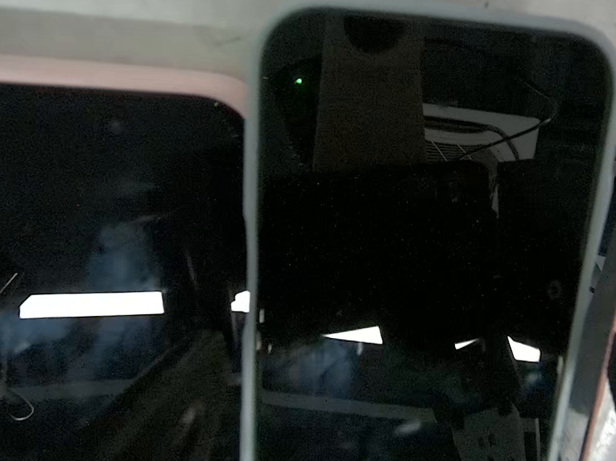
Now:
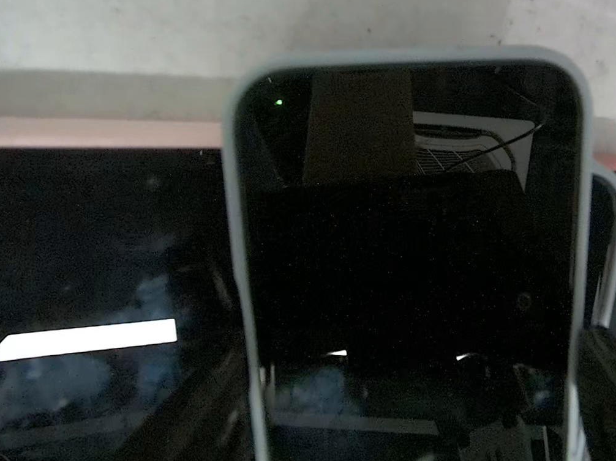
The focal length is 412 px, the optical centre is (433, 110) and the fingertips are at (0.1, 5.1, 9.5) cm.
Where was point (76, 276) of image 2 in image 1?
[36, 217]
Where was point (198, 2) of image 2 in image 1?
out of view
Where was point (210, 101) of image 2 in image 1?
[183, 48]
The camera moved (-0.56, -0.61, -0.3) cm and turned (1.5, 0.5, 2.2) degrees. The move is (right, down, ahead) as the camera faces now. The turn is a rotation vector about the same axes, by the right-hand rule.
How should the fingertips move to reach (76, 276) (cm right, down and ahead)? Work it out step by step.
Same point in image 1: (36, 217)
Lens distortion: small
Without the rotation = (36, 217) rotated by (-1.5, -0.5, -2.2) degrees = (31, 245)
Shift in x = 31 - 76 = -45 px
Pixels from centre = 31 - 433 = -402 px
Depth = (focal length * move right - pixels from centre * move ahead) / shift = (412 * (-0.56) - (-402) * (-0.3)) / (-45) = (-230.72 - 120.6) / (-45) = -351.32 / (-45) = 7.8 cm
Right of the camera: about -6.8 cm
Down from the camera: about 3.0 cm
From the fingertips = (right, down, depth) - fingertips = (-6.8, 3.0, 7.8) - (0.1, 5.1, 9.5) = (-6.9, -2.1, -1.7) cm
Would the fingertips close on that exact spot? no
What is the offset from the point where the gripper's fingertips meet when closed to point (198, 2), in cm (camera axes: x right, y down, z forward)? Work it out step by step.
Same point in image 1: out of view, so can't triangulate
Estimated depth: about 8.5 cm
Right of the camera = (x - centre x) * depth / focal length = (198 - 433) * 8.5 / 412 = -4.8 cm
Down from the camera = (y - centre y) * depth / focal length = (2 - 110) * 8.5 / 412 = -2.2 cm
From the fingertips = (right, down, depth) - fingertips = (-4.8, -2.2, 8.5) - (0.1, 5.1, 9.5) = (-4.9, -7.3, -1.0) cm
Would the fingertips close on that exact spot? no
